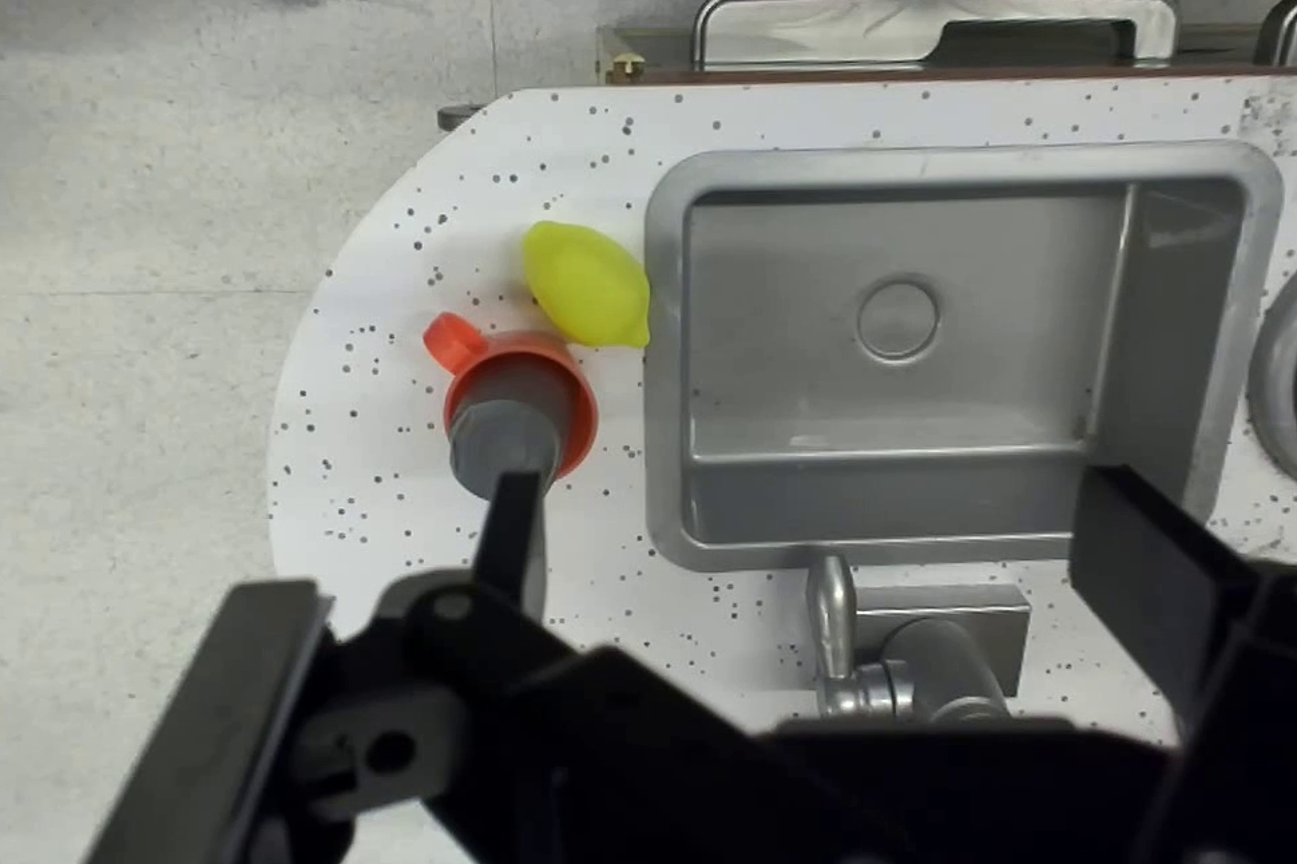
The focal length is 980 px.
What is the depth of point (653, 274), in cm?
38.5
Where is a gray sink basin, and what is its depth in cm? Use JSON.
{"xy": [954, 320], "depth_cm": 47.1}
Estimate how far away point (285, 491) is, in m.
0.419
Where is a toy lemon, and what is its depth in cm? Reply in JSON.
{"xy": [586, 276], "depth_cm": 35.8}
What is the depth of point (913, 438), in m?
0.491
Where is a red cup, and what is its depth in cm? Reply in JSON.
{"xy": [467, 349], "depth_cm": 36.5}
